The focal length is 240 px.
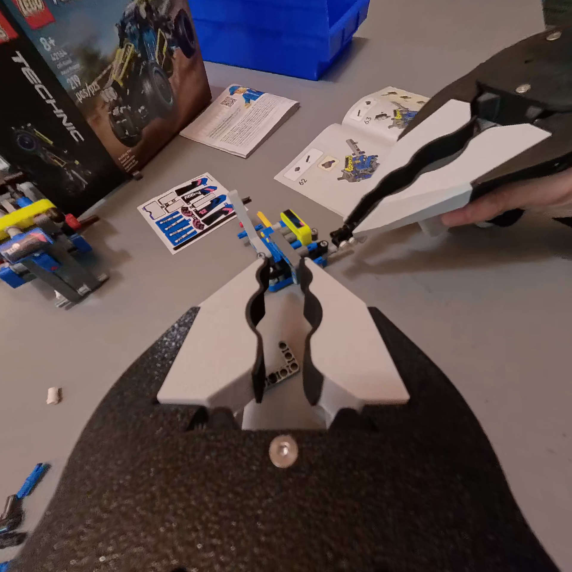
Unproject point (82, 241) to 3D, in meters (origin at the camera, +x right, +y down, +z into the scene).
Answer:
(-0.166, -0.036, 0.196)

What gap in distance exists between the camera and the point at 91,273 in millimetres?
207

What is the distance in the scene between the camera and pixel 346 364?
7.3 cm

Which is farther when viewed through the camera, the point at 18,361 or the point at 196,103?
the point at 196,103

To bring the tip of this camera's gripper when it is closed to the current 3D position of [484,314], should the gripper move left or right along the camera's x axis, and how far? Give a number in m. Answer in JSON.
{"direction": "right", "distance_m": 0.152}

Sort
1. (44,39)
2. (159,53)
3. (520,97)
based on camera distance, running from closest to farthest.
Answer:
(520,97) < (44,39) < (159,53)

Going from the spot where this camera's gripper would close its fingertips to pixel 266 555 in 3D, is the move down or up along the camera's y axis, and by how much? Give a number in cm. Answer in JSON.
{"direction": "down", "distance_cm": 5.7}

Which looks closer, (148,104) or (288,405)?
(288,405)

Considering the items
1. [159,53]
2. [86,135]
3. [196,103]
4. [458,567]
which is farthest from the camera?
[196,103]

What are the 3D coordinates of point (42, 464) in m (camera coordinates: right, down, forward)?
(-0.143, 0.104, 0.140)

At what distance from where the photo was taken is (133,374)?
69 mm

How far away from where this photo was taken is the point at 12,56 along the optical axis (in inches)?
6.32

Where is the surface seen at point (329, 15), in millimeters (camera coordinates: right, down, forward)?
(80, -492, 436)

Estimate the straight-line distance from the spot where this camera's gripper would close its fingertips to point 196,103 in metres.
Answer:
0.307

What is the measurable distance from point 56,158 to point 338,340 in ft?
0.897

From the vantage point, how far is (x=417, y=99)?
0.334 m

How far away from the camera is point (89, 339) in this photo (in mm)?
179

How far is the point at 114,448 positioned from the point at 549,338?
258mm

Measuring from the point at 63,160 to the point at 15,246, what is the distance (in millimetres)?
104

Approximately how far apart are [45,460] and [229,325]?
0.162 meters

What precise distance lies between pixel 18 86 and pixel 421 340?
33.7 centimetres

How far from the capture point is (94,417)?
2.39 inches

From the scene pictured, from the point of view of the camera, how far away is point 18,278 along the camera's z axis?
0.175m

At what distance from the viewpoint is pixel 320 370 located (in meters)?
0.071

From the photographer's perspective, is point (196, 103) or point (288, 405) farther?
point (196, 103)

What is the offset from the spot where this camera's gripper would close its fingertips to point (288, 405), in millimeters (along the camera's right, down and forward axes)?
(1, 92, 3)

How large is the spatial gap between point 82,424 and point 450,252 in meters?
0.305
